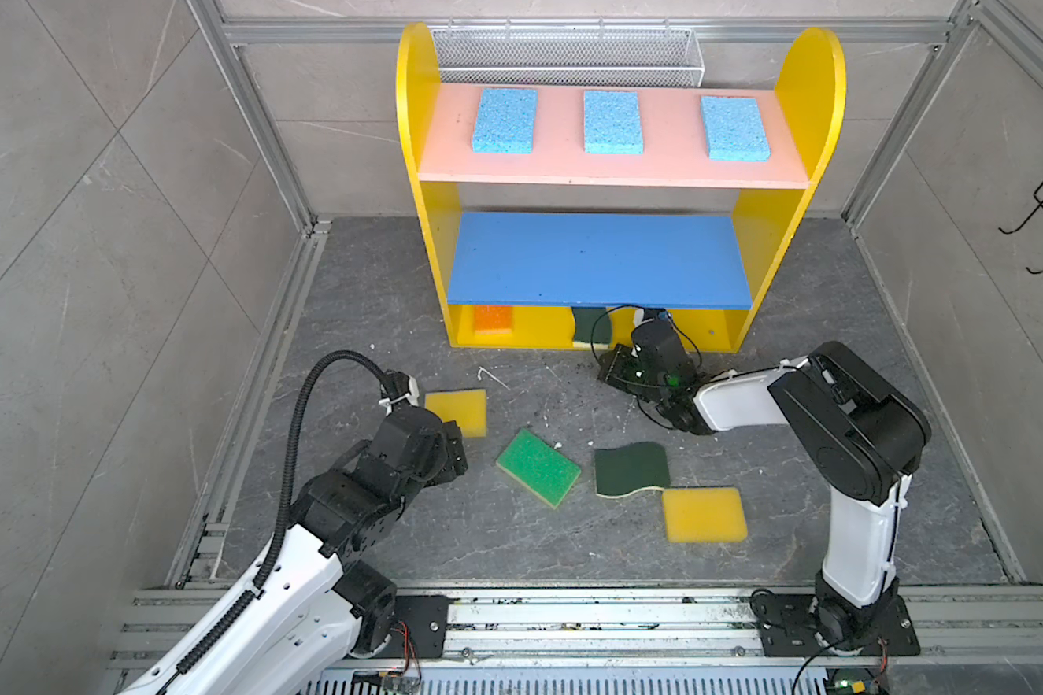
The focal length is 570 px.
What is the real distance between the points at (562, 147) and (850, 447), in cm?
46.8
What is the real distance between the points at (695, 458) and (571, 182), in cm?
49.1
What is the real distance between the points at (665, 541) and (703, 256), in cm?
44.8
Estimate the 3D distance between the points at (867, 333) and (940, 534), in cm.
34.5
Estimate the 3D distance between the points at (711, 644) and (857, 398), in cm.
40.4
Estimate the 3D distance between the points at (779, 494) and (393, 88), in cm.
78.6
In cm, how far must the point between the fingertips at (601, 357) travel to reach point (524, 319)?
15.5
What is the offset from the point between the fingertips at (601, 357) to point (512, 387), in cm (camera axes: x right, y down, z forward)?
-15.2, 4.8, -1.7
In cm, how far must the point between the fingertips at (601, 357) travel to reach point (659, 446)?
17.6
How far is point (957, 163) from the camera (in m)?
0.973
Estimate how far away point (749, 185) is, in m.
0.724
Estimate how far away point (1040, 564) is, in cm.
81.7
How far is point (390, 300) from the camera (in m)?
1.096
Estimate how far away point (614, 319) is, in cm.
104.6
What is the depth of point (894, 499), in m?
0.552
